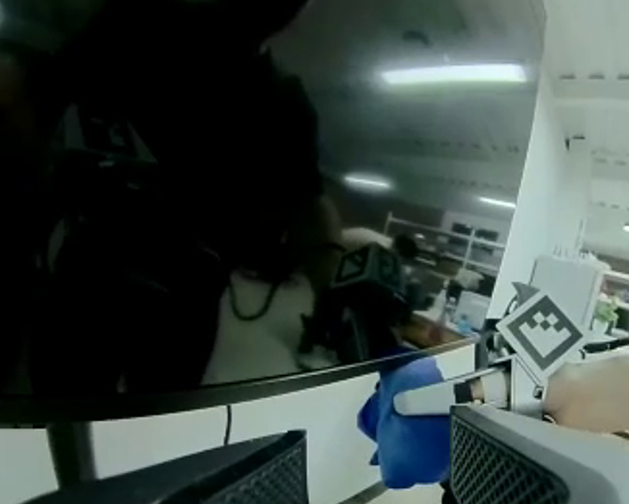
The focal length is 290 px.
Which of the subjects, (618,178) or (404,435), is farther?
(618,178)

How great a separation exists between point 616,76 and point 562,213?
1.37 m

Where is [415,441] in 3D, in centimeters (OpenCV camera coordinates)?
(8.6, 17.3, 22.2)

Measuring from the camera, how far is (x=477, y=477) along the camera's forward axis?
0.210 ft

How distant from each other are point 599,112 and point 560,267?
1.49m

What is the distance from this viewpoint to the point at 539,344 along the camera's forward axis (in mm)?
187

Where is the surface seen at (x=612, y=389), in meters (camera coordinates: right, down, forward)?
(0.236, 0.111, 0.143)

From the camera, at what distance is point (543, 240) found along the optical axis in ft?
6.61

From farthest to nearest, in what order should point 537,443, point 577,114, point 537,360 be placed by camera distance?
point 577,114 > point 537,360 > point 537,443

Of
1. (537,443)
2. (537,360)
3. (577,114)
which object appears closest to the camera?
(537,443)

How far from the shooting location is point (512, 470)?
0.05 m

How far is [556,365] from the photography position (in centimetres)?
17.1

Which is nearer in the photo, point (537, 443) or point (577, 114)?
point (537, 443)

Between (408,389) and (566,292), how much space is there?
232.4 cm

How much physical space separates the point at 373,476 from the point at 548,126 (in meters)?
2.62

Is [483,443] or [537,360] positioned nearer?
[483,443]

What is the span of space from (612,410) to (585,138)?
11.173 feet

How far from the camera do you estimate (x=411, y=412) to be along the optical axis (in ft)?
0.75

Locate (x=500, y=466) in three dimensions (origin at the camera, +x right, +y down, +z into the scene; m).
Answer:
(0.046, 0.057, 0.054)

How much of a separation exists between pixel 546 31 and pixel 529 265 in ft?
5.73

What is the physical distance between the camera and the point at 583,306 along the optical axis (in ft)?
5.12

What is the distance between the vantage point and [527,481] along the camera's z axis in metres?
0.04

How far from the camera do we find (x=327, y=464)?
34.56 inches
